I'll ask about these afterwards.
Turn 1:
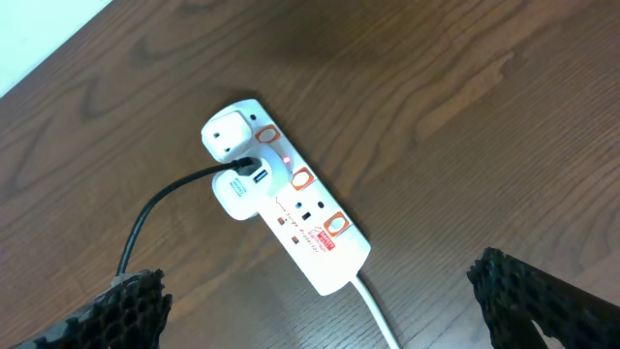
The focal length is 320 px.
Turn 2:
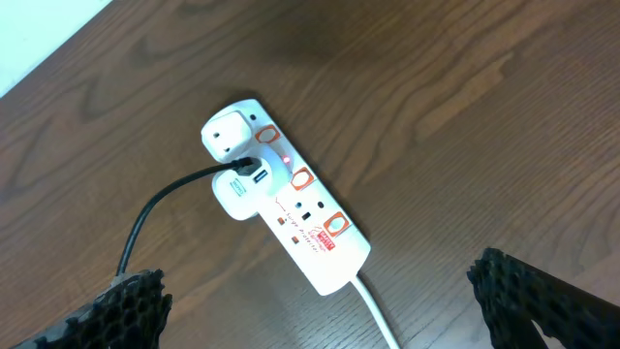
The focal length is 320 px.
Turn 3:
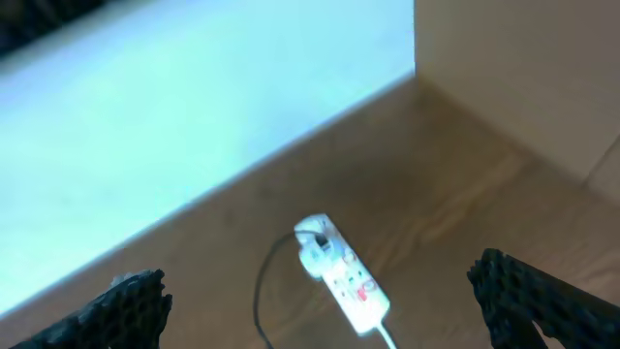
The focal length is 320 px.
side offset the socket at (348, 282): 6.4 centimeters to the right.
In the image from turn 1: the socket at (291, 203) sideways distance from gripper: 1.7 centimeters to the left.
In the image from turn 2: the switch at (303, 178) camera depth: 30.4 centimeters.
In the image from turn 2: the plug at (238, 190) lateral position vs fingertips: 6.2 centimeters to the left.
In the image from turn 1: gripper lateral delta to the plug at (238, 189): 6.2 centimeters to the left.
